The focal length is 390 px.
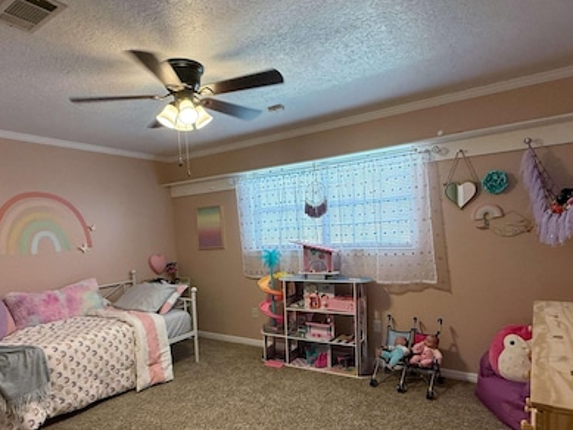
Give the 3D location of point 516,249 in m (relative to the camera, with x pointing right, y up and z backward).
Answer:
(1.77, -0.30, -3.12)

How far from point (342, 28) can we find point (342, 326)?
2.65 m

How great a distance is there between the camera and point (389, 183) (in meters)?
3.59

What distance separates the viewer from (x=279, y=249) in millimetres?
4201

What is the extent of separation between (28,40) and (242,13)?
112 cm

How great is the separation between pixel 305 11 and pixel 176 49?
75 centimetres

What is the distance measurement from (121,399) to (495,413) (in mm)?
2828

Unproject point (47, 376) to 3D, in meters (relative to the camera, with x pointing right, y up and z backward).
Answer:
(-1.69, -1.14, -2.49)

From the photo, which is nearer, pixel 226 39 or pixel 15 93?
pixel 226 39

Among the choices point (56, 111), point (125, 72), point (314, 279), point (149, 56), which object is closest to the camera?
point (149, 56)

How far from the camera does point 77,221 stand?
3.94 metres

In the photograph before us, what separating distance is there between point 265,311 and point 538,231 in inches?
95.0

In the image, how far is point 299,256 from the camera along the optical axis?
4078mm

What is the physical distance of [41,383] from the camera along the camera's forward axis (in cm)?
244

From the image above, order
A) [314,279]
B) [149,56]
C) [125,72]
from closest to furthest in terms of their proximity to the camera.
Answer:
[149,56]
[125,72]
[314,279]

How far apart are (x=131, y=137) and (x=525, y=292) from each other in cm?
381

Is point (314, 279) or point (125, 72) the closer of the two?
point (125, 72)

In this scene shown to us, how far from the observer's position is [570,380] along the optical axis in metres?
1.19

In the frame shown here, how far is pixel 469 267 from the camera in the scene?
3.28m

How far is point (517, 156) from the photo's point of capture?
10.3ft

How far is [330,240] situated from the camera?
3892 millimetres

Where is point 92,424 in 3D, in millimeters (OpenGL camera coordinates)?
(-1417, -1530, -2543)

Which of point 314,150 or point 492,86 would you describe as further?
point 314,150
